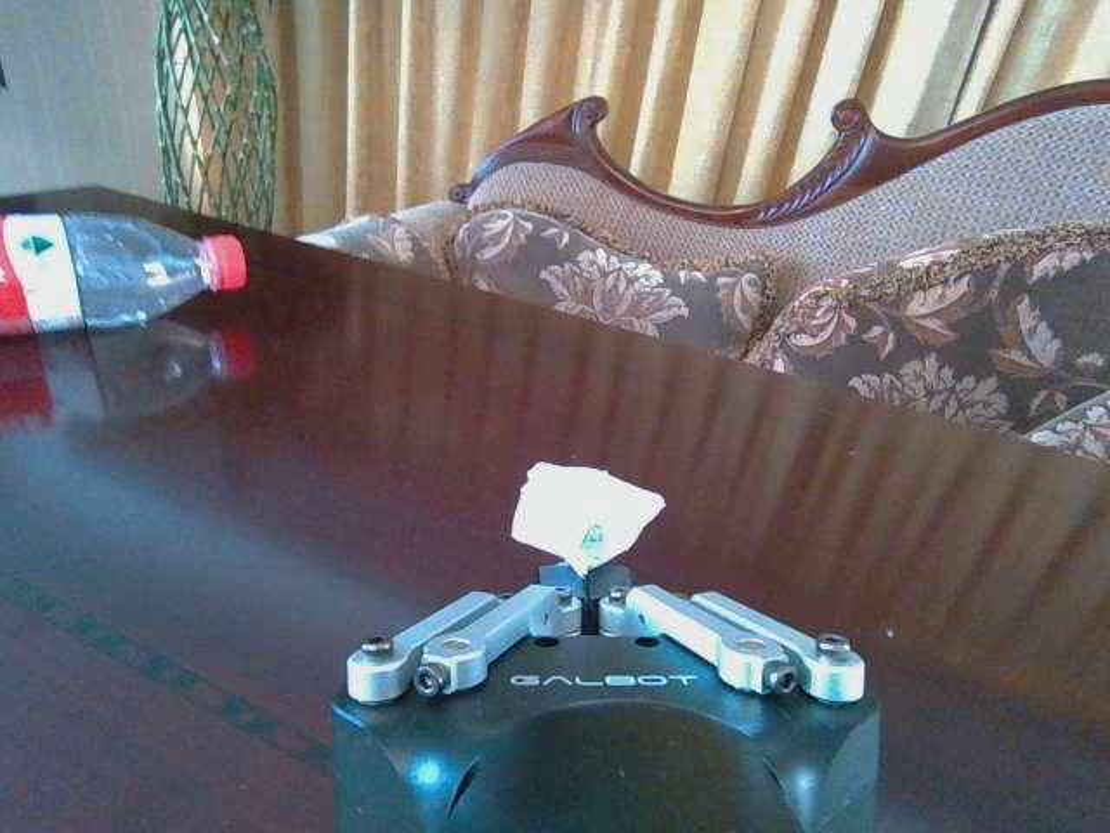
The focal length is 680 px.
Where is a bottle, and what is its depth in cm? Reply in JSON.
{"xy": [75, 269], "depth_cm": 36.3}
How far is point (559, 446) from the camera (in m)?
0.351
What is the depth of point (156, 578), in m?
0.241
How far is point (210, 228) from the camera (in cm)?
59.9
